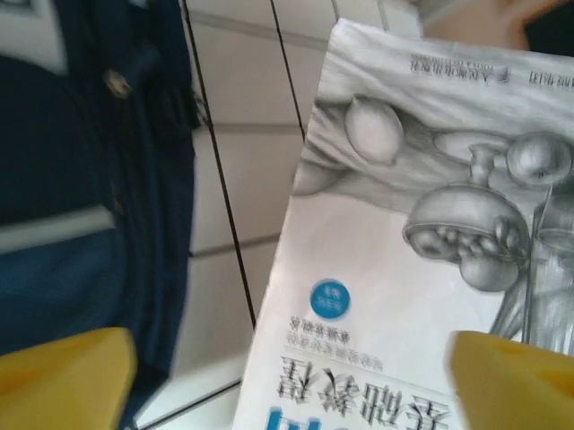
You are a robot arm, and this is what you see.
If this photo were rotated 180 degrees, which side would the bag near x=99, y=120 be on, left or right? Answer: right
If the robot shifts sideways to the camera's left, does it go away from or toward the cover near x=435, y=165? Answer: away from
